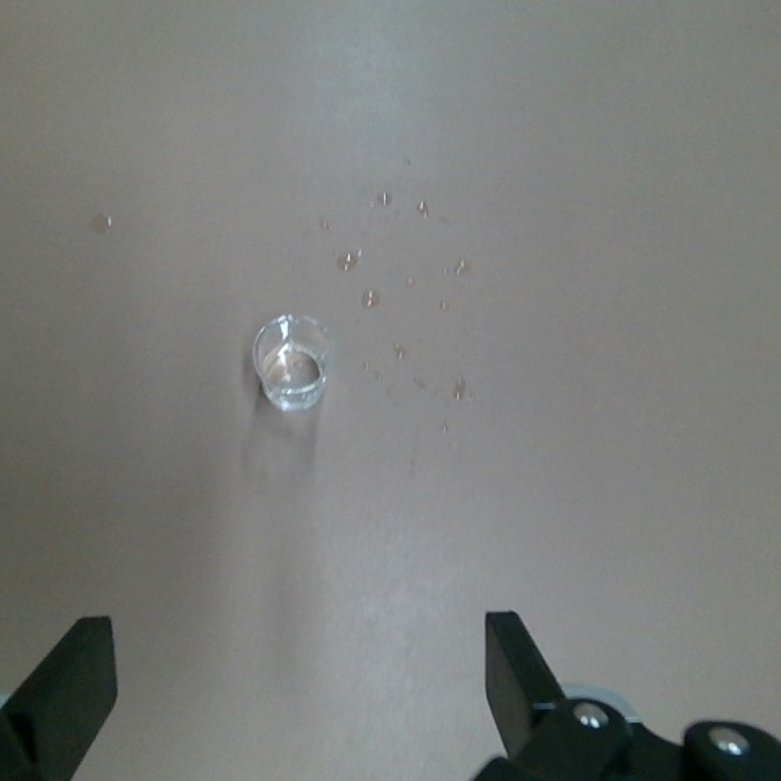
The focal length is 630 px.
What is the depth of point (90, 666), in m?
0.134
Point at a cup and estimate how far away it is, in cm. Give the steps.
Location: (292, 345)
Edge pixels: (292, 314), (292, 409)
Size in the image = 409 - 314 = 95 px
Physical size ~ 7.0 cm
Depth = focal length * physical size / size in the image = 630 * 7.0 / 95 = 46.4 cm
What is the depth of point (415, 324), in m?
0.461
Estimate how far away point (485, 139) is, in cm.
50.9
